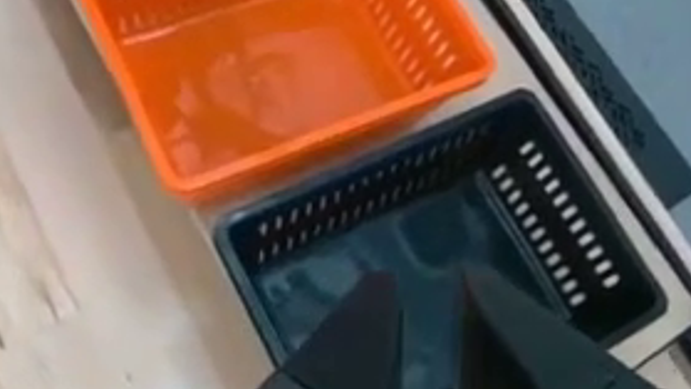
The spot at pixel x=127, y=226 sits 40.3 centimeters from the camera.
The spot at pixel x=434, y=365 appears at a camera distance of 36.2 centimeters.
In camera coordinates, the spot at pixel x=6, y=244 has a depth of 38.7 centimeters.
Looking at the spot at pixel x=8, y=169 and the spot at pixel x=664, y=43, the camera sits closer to the spot at pixel x=8, y=169.
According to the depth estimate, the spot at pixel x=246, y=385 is 38.8 centimeters from the camera.
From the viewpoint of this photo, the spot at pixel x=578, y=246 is 35.7 centimeters away.
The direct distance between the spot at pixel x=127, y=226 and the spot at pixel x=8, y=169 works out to 6.6 centimeters.
